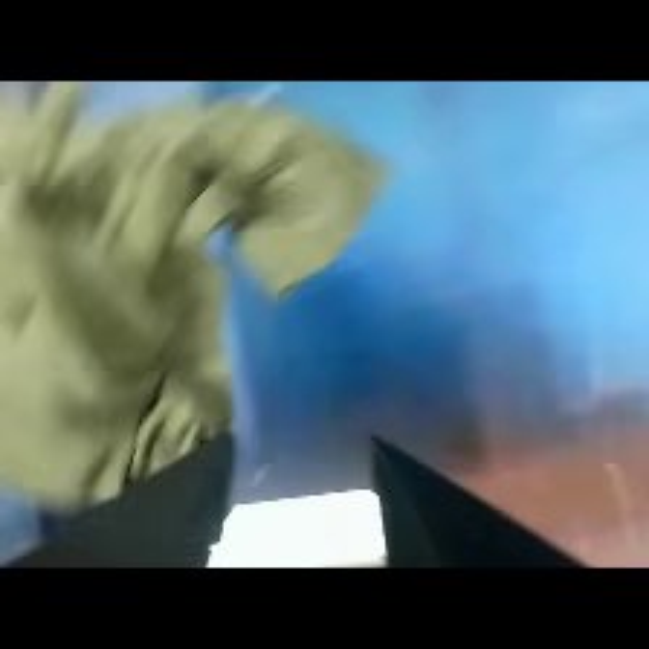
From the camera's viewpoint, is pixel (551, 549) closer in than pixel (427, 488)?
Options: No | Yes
Yes
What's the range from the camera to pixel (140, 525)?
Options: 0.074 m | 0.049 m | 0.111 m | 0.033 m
0.111 m
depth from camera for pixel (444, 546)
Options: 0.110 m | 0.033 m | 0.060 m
0.110 m
